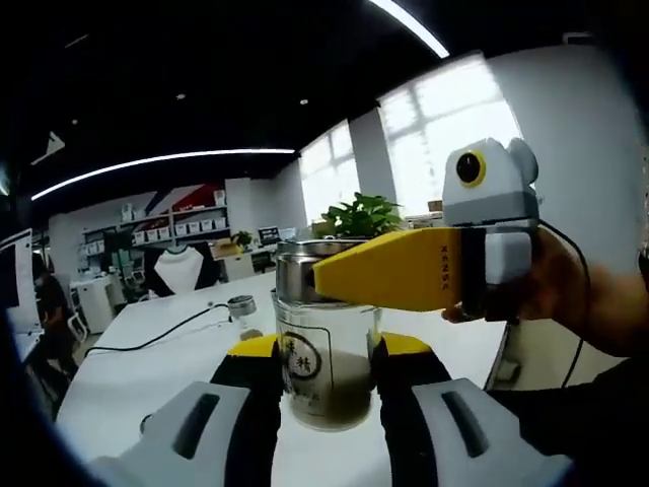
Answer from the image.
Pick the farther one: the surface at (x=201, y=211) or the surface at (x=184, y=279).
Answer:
The surface at (x=201, y=211)
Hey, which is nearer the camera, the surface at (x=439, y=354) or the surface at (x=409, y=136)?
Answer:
The surface at (x=439, y=354)
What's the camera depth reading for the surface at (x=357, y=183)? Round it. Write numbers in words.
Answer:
Ten feet
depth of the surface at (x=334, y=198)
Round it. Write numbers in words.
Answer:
Twelve feet
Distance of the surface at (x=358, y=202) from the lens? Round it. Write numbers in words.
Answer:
Three feet
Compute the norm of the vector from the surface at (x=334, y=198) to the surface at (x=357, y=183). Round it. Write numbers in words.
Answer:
Two feet
